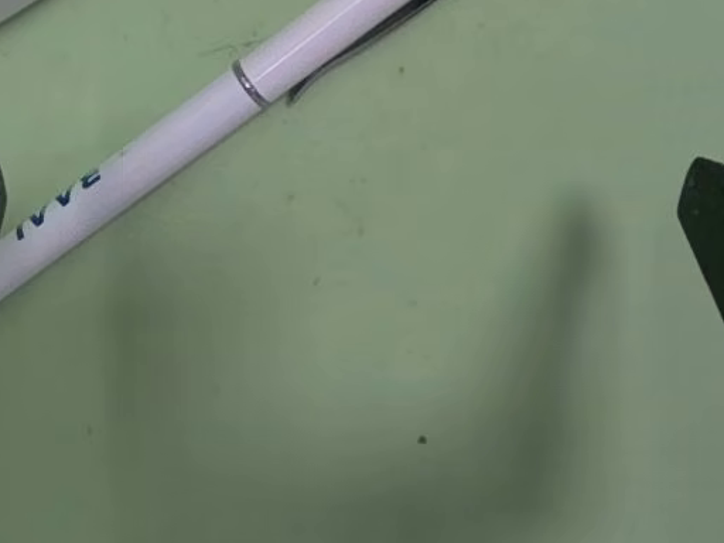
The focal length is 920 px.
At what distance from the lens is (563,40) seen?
0.501 feet

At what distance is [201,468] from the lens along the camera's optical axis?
17.9 cm

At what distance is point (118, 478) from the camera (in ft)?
0.591

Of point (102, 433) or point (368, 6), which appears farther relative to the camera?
point (102, 433)

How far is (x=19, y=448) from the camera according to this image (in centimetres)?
18.0

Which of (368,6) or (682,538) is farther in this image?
(682,538)

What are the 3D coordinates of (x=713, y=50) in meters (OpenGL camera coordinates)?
(0.057, 0.036, -0.152)

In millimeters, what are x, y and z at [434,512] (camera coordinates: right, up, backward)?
(13, -45, -178)

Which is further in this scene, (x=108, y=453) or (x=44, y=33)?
(x=108, y=453)

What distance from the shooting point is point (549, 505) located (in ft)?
0.578

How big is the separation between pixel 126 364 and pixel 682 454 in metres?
0.104

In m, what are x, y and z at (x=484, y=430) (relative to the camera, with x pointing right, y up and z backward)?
(0.022, -0.029, -0.173)

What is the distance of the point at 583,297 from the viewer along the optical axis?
0.541ft

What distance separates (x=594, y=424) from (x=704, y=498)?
0.96 inches

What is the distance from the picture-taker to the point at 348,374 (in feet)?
0.562

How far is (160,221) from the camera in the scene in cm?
16.5

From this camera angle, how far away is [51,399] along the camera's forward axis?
0.177m

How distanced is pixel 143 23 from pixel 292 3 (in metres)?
0.027

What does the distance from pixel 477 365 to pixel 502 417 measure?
0.011m

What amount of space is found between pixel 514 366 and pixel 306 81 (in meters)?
0.063

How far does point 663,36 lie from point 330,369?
0.082 metres
